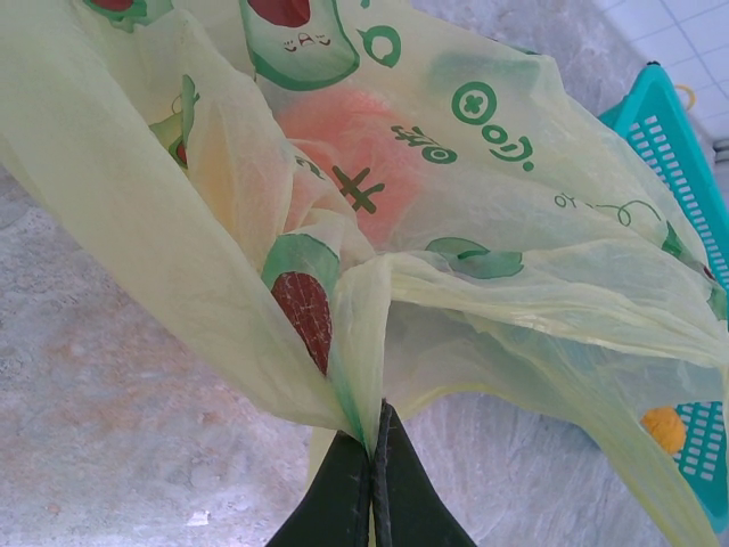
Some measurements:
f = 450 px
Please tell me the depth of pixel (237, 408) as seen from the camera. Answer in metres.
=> ~0.260 metres
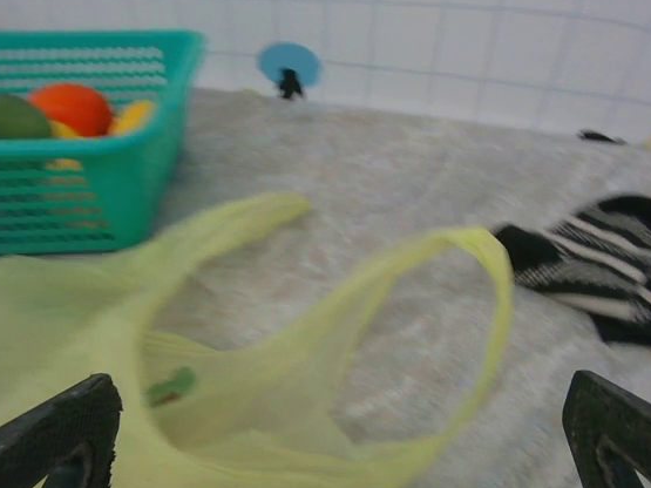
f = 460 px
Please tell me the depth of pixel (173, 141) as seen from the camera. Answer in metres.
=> ~0.396 metres
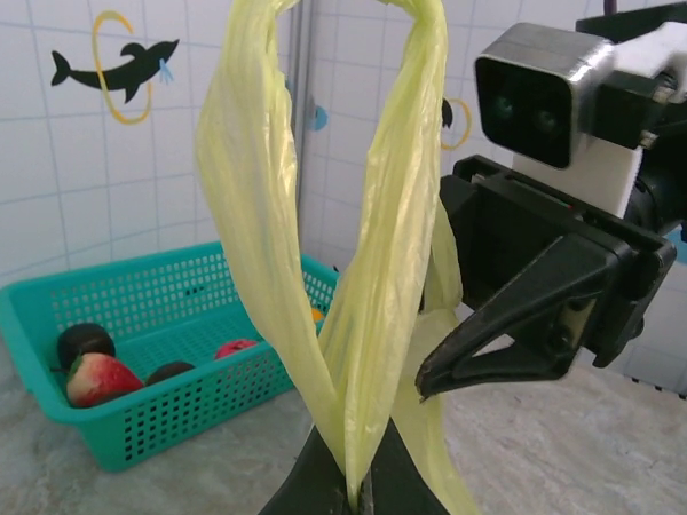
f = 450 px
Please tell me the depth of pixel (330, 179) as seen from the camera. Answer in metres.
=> ~0.873 metres
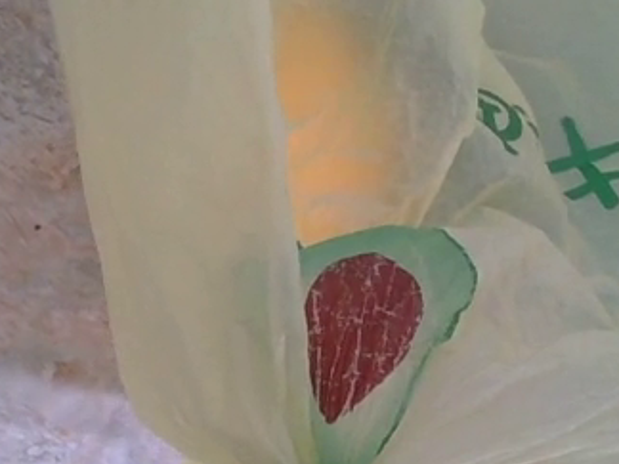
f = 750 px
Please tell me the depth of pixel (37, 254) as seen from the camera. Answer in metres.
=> ~0.206 metres
